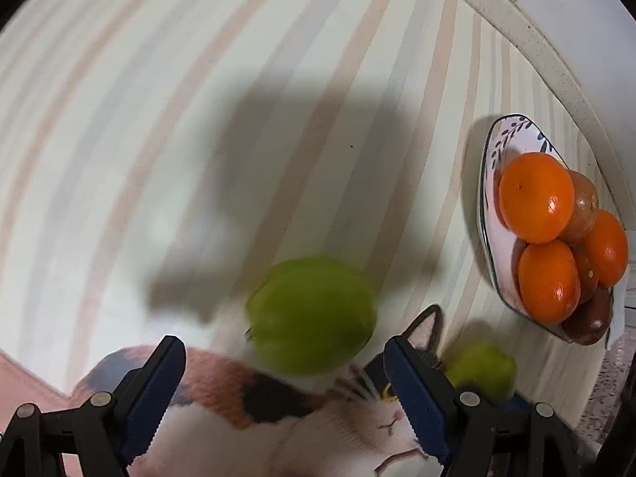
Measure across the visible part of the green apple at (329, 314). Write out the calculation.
True size ≈ 5.6 cm
Opposite edges: (248, 321), (376, 310)
Size in pixels = √((376 − 248)² + (321 − 310)²) = 128 px
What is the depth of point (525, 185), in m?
0.14
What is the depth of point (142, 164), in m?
0.14
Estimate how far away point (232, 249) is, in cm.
15.3
